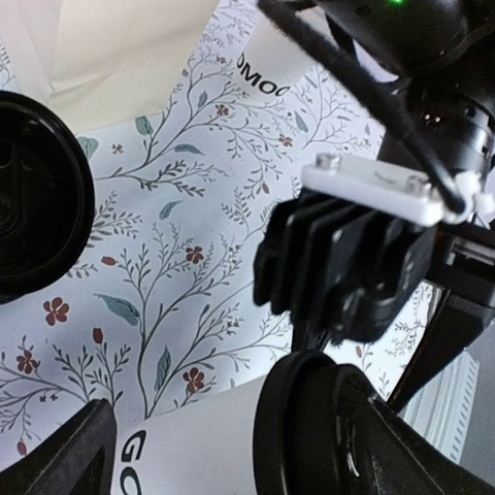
Q1. From the wrist camera's view, if the gripper slides right, is it moving toward or away from the lid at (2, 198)?
A1. away from

Q2. From the camera's view, which way should the gripper move to reach the lid: right or left?
A2. left

